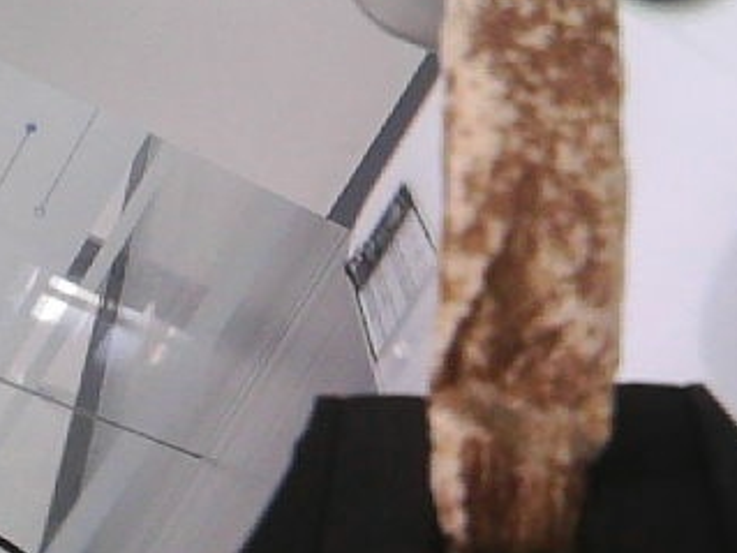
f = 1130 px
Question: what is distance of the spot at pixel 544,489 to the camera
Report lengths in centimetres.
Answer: 8.9 centimetres or so.

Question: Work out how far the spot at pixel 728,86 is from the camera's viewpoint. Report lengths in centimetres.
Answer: I'd estimate 41.9 centimetres.

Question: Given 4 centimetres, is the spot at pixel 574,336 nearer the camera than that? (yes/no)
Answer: No

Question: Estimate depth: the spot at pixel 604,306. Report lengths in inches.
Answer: Depth: 3.5 inches.

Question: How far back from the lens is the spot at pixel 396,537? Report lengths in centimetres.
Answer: 9.0 centimetres from the camera.

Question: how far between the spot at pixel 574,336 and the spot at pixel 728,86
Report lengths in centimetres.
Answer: Roughly 36.0 centimetres in a straight line.

